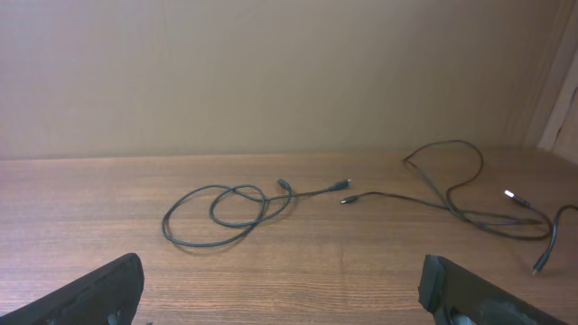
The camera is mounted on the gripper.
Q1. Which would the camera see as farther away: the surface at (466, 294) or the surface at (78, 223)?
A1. surface at (78, 223)

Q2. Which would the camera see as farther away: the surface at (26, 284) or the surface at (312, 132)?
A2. surface at (312, 132)

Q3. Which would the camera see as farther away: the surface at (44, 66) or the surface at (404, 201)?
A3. surface at (44, 66)

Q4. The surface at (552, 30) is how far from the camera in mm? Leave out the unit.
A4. 534

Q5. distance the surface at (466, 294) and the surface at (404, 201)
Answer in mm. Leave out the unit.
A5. 404

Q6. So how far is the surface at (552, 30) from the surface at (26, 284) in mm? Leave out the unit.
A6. 893

